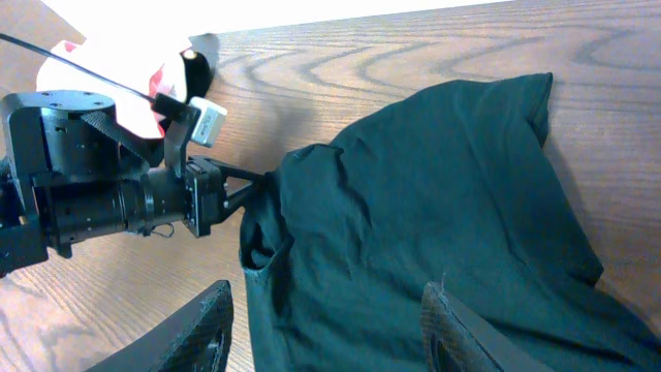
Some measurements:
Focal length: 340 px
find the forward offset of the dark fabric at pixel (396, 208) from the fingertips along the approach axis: 220 mm
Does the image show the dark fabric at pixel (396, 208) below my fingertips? no
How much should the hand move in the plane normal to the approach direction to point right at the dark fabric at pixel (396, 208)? 66 mm to the right / 88 mm down
